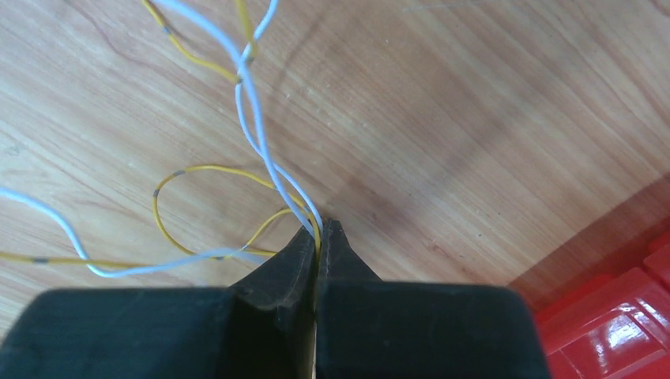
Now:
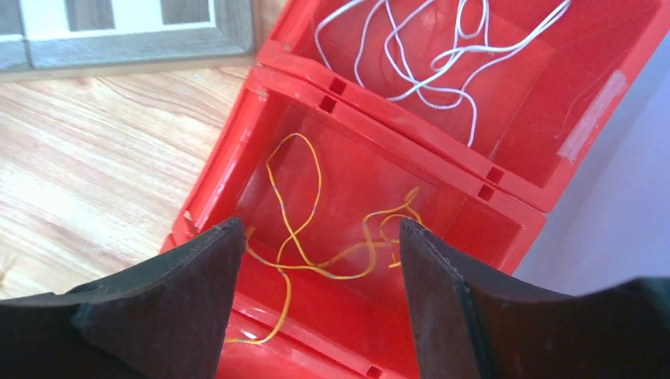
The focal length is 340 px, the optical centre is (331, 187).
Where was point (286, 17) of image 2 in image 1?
out of view
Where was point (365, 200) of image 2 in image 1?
out of view
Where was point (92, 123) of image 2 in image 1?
[535, 21]
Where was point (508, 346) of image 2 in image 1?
on the gripper
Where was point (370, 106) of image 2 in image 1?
out of view
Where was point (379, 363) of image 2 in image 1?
out of view
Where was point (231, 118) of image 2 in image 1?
out of view
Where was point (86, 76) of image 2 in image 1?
out of view
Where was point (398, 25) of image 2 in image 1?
out of view
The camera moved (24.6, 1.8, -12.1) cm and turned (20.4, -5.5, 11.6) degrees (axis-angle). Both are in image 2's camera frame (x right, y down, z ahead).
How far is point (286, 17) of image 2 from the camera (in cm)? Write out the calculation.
Match in image 1: out of view, so can't triangulate
Depth by eye ~ 19.9 cm
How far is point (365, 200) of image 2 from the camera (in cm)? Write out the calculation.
Match in image 1: out of view, so can't triangulate
Depth by eye ~ 24.6 cm
